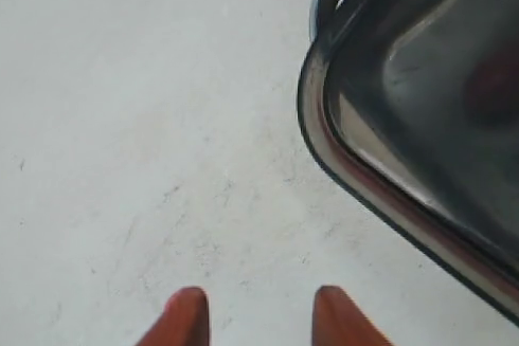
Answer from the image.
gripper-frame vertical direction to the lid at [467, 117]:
up
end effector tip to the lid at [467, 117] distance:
0.15 m
